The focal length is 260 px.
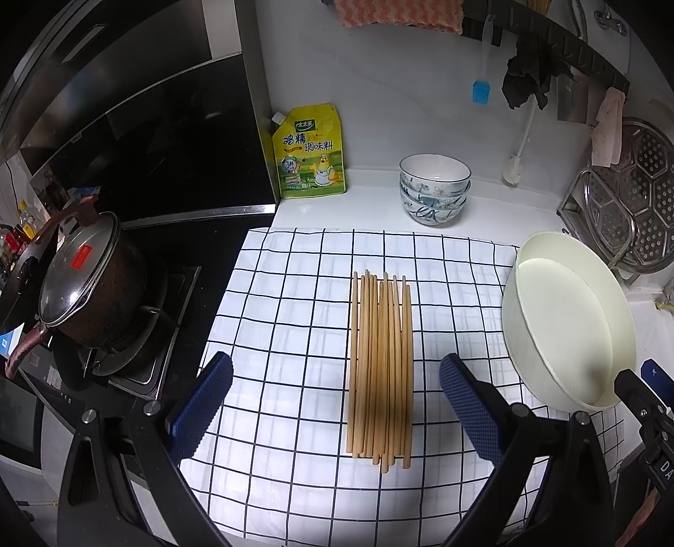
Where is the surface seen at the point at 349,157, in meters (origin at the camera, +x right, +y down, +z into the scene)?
(0.024, -0.239, 0.456)

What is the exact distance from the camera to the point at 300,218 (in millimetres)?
449

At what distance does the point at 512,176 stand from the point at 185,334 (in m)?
0.661

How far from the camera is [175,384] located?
0.281 meters

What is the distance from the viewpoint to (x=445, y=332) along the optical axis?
12.27 inches

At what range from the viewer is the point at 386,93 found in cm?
34.4

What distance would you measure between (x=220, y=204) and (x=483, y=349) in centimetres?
51.7

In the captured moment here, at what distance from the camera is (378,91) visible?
343 millimetres

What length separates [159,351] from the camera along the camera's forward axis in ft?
0.985

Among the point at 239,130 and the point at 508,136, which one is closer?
the point at 239,130

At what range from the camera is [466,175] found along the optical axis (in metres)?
0.351

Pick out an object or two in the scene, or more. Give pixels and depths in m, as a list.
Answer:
- checked cloth (295, 295): 0.352 m

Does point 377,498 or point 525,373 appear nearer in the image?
point 377,498

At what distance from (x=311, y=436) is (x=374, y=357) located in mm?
119

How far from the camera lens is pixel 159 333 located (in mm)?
302

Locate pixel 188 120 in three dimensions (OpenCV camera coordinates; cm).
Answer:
(-23.8, -26.0, 30.5)

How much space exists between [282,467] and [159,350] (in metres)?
0.236

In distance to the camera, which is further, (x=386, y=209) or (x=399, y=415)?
(x=386, y=209)
